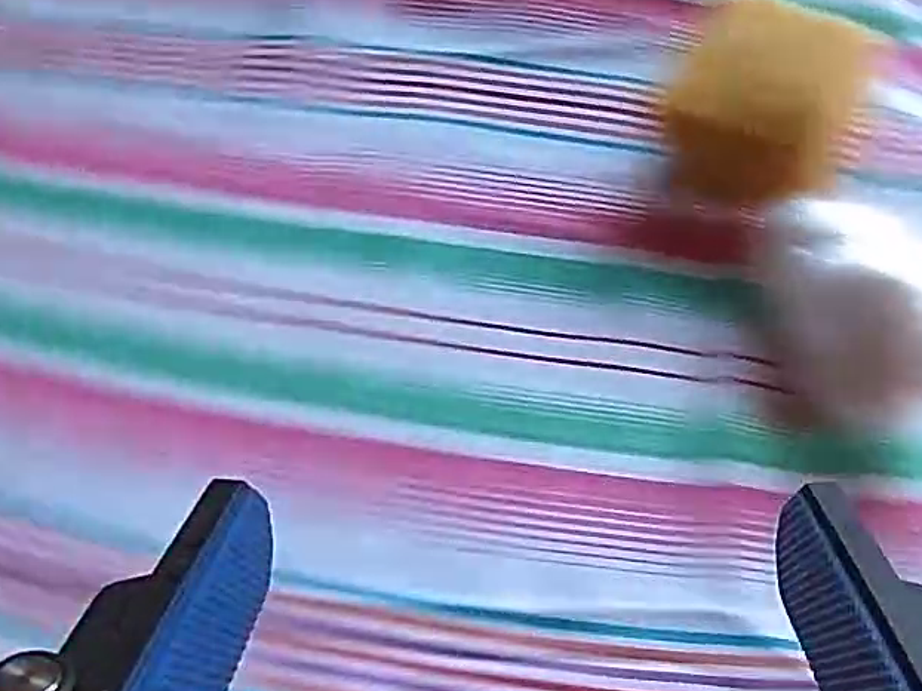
1. Which side of the frame, right or left, holds the yellow sponge?
right
2. If the camera were level and pointing due south, would the yellow sponge be toward the east or west?
west
